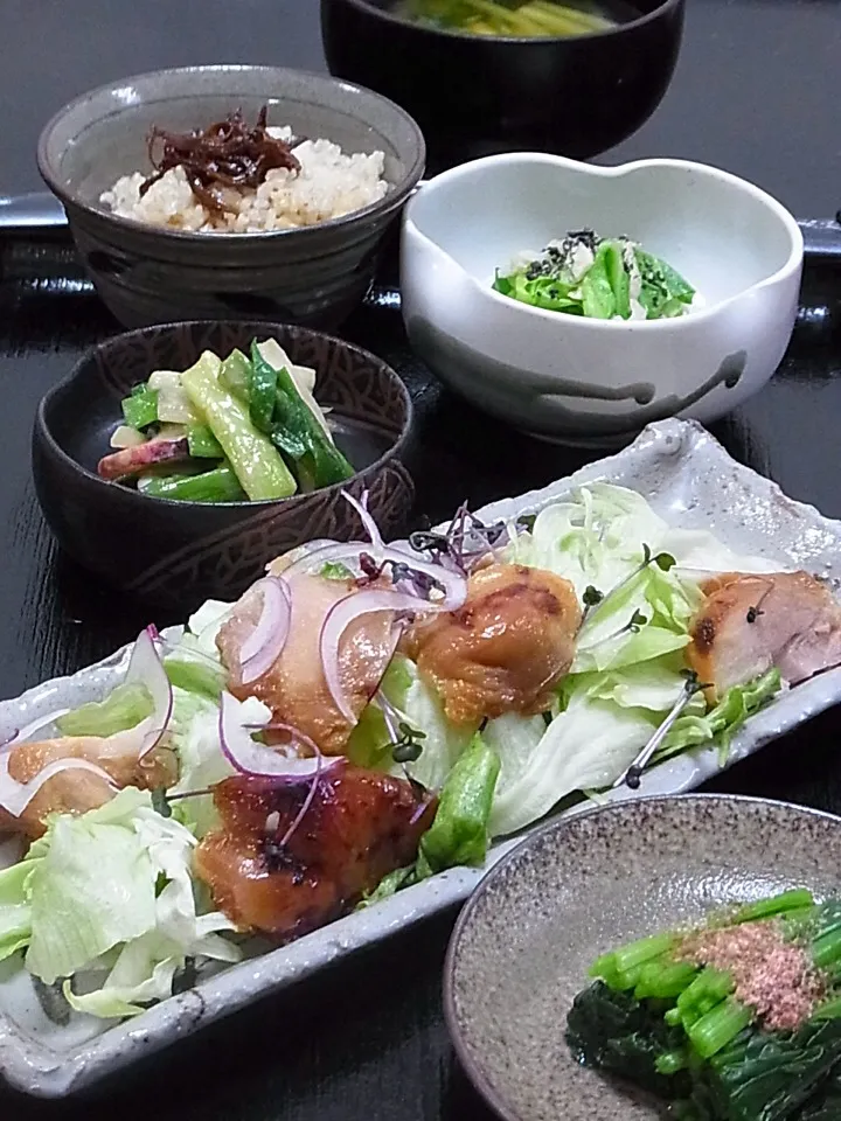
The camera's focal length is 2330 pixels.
how far is the red onion slice near [396, 557] from the dark ceramic bowl with carved pattern near [226, 528] in real life
~4.8 cm
What gripper opening do I need for the dark ceramic bowl with carved pattern near [226, 528]?
~10.6 cm
Width across the speckled gray bowl near [223, 258], please.
~11.6 cm
Whats the length of the white flower-shaped bowl near [579, 349]
~12.6 cm
Give the depth of the white flower-shaped bowl near [579, 349] relative to the camera.
~71.6 cm
Depth of the dark ceramic bowl with carved pattern near [226, 528] from the viewer?
~64.4 cm
